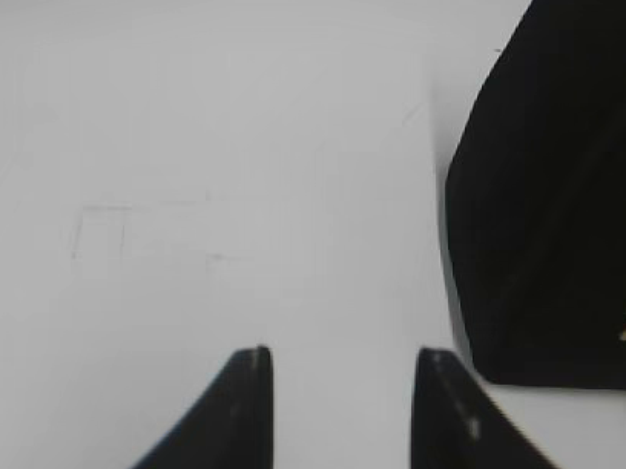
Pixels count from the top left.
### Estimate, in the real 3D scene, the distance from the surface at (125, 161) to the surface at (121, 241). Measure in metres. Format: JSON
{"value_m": 0.071}

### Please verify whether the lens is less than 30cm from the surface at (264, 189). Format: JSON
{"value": false}

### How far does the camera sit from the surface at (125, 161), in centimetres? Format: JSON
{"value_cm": 51.4}

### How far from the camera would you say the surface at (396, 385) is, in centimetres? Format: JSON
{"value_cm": 40.9}

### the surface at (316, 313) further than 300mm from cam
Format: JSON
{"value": true}

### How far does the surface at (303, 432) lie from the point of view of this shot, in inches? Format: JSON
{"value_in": 15.4}

